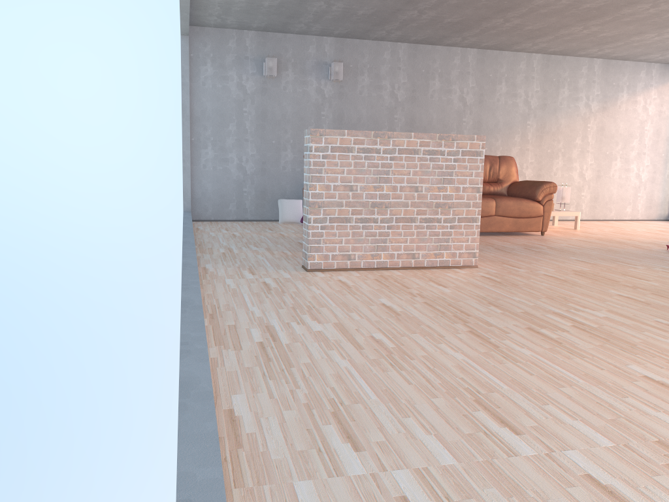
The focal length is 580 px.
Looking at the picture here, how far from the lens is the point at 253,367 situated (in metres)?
2.33

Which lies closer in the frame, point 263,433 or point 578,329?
point 263,433

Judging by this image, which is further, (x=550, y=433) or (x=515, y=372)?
(x=515, y=372)

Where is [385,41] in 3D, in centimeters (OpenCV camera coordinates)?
(70, -287, 794)

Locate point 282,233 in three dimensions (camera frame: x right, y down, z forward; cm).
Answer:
(-59, -20, 661)

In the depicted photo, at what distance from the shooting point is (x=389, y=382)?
2197 millimetres

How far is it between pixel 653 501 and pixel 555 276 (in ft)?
10.3

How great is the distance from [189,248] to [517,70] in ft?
20.1

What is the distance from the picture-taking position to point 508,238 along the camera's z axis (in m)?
6.71

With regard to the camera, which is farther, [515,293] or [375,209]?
[375,209]

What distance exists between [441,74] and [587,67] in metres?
2.39

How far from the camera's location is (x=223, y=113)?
7552 mm

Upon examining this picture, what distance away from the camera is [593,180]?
29.8ft

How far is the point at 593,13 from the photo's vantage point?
623 cm

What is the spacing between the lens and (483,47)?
8.16m

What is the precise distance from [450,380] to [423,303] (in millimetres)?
1234

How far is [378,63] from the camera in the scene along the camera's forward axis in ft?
26.1

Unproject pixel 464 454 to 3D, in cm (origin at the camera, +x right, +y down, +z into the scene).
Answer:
(37, 58, 166)

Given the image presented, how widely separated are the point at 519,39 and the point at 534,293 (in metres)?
5.01

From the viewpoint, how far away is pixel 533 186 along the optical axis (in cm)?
703

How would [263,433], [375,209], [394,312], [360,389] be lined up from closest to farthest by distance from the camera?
[263,433]
[360,389]
[394,312]
[375,209]

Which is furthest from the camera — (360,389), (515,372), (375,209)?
(375,209)

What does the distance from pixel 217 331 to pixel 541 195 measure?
522cm
